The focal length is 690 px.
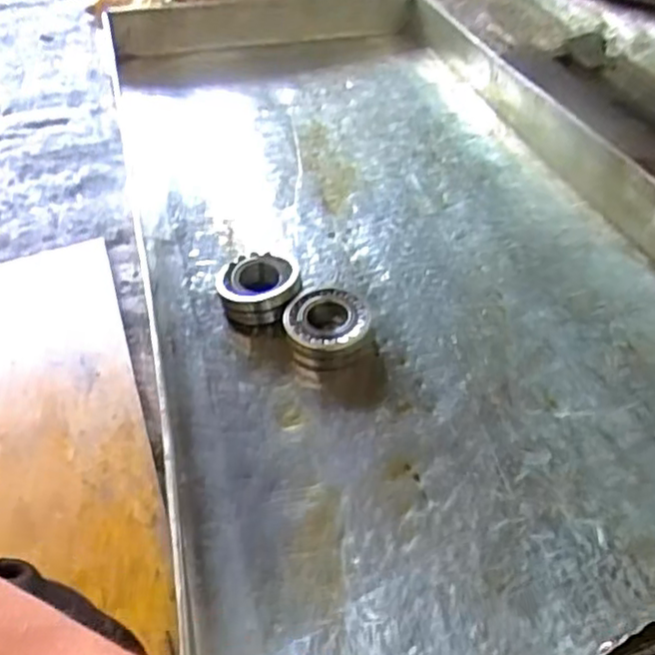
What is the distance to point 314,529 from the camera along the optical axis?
2.459 ft

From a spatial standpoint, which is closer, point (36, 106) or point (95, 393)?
point (95, 393)

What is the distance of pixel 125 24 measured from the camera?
5.431 feet

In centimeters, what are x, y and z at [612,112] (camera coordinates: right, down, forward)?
(60.9, -46.0, 147.5)

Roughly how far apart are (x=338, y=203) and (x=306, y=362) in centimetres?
40.6

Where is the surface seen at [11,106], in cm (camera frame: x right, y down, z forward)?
(-86.2, -60.3, 188.2)

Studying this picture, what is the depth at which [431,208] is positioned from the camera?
1.18 metres

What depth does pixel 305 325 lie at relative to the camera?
0.92 metres

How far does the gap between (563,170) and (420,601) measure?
81.7 centimetres

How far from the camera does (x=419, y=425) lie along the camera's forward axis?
0.85m

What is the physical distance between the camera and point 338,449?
83.5cm

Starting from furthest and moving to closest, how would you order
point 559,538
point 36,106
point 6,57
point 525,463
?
point 6,57
point 36,106
point 525,463
point 559,538

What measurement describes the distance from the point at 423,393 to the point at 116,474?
44.0 centimetres

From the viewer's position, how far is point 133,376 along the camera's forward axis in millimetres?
1094

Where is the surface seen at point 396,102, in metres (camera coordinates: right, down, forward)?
(0.145, -0.470, 1.440)

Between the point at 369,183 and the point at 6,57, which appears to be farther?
the point at 6,57

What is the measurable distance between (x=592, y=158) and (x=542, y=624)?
30.20 inches

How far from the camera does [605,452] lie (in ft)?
2.59

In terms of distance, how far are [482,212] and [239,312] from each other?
0.47 meters

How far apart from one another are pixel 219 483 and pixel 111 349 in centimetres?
45.1

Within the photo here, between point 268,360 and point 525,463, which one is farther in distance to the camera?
point 268,360

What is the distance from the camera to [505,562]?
70.8cm

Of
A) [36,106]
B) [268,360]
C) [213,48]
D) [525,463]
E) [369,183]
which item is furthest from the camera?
[36,106]
